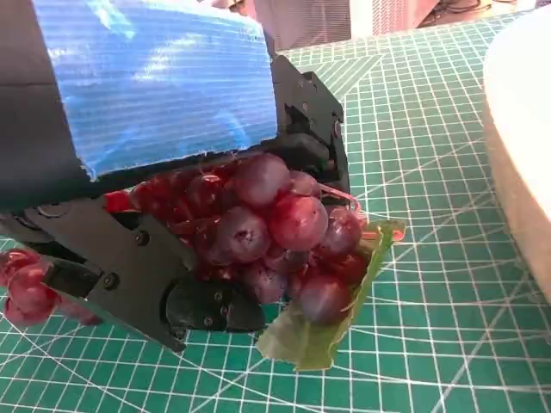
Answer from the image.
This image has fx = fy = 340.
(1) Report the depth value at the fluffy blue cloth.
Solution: fluffy blue cloth not visible
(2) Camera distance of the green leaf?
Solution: ~4.7 in
